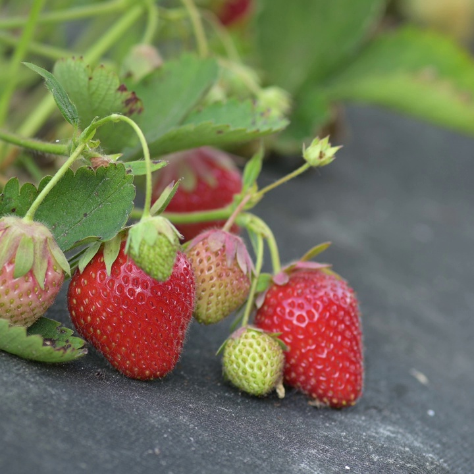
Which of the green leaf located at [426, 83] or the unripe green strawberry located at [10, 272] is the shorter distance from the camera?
the unripe green strawberry
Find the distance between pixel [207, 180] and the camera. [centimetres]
approx. 37.7 cm
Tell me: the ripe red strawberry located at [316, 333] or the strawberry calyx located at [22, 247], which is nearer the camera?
the strawberry calyx
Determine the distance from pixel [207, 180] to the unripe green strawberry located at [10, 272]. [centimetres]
approx. 12.0 cm
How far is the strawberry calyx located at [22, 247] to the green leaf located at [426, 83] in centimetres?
approx. 24.0 cm
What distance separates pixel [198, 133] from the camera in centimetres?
approx. 31.0 cm
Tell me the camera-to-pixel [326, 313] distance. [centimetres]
approx. 31.3 cm
